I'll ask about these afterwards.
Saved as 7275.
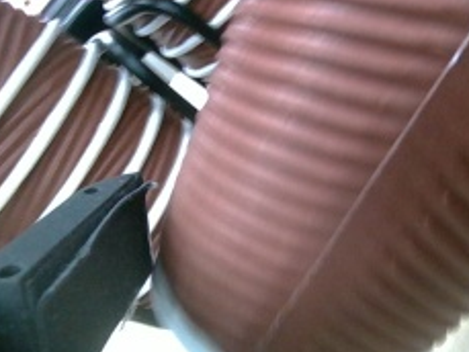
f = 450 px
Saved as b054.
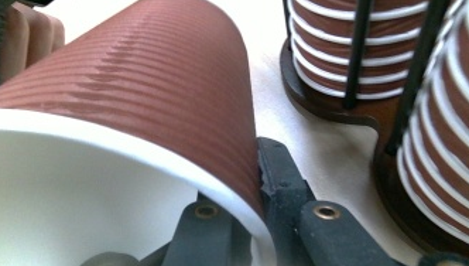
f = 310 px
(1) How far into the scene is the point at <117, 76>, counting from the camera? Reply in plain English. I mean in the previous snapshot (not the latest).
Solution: 16.9 centimetres, roughly.
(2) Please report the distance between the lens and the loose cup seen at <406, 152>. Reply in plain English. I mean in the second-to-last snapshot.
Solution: Estimated at 6.5 centimetres.
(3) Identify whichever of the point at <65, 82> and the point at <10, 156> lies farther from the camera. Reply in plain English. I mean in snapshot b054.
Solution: I'd go with the point at <10, 156>.
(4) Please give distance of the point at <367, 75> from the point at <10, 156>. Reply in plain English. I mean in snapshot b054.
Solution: Around 16.9 centimetres.
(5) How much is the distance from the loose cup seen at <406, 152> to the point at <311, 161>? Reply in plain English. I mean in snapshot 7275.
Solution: Somewhere around 1.5 centimetres.
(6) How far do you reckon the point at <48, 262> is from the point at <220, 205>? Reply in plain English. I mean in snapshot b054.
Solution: They're about 9.5 centimetres apart.
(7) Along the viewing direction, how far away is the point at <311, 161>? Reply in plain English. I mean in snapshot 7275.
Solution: That's 7.3 centimetres.
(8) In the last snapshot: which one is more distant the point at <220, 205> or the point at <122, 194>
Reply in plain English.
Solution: The point at <122, 194>, I'd say.
